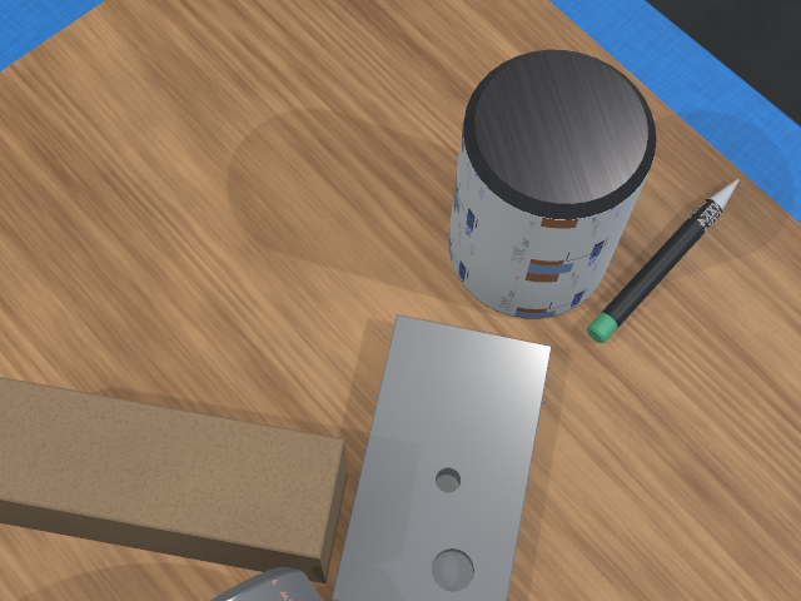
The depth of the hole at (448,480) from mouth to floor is 1.2 cm.
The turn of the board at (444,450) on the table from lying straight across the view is 78°.
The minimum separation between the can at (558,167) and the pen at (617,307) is 0.9 cm.
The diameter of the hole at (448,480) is 1.1 cm.
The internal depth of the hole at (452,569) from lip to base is 0.6 cm.
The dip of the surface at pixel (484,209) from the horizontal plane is 90°.
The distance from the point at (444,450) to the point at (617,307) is 10.3 cm.
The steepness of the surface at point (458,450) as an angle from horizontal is 0°.
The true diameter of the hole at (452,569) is 1.7 cm.
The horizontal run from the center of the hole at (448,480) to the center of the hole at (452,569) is 3.7 cm.
